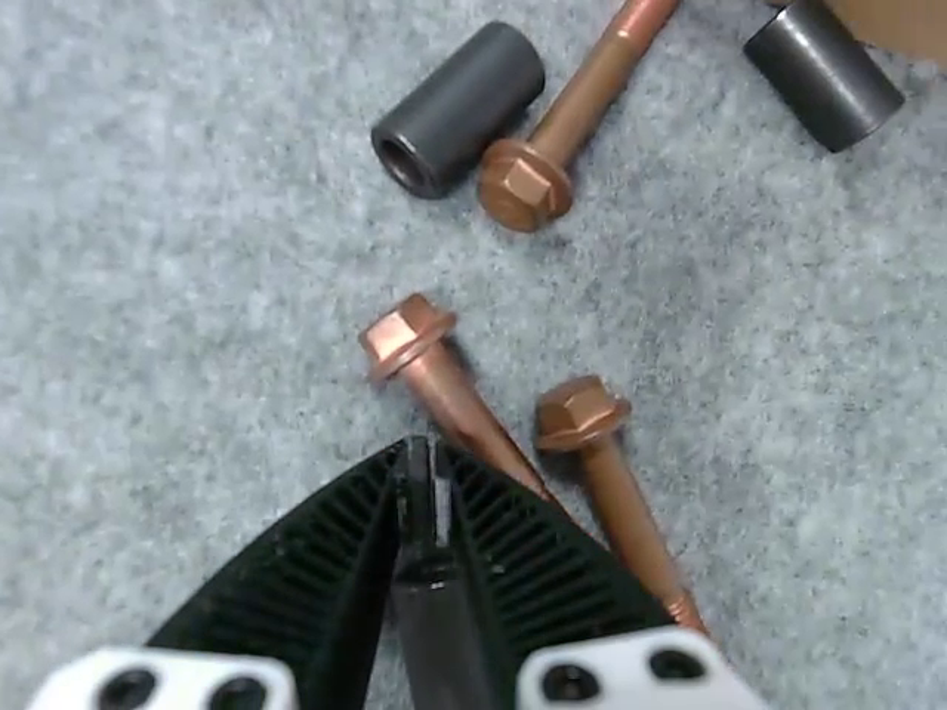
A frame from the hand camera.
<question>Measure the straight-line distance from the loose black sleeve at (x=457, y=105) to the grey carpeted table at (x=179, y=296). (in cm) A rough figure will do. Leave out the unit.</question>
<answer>6</answer>
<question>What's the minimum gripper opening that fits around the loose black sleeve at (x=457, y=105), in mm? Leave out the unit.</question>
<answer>16</answer>
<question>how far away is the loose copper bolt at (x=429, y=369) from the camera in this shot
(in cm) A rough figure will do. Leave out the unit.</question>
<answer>12</answer>
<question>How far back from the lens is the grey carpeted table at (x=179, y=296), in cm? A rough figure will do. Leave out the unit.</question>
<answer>12</answer>
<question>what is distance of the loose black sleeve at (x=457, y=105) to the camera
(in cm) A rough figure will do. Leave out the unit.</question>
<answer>12</answer>
